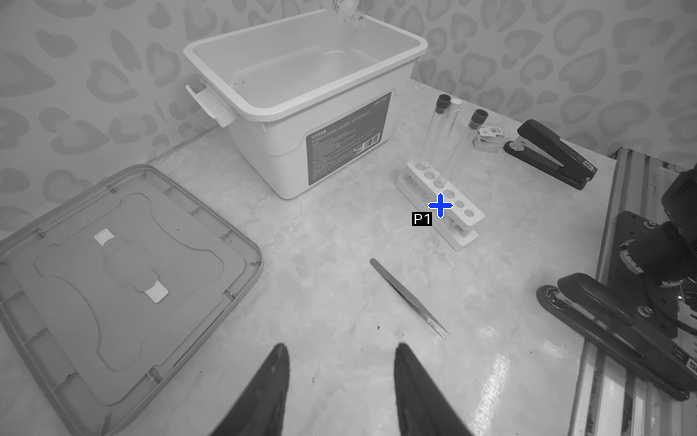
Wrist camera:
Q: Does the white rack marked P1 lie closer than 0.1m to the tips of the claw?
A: No.
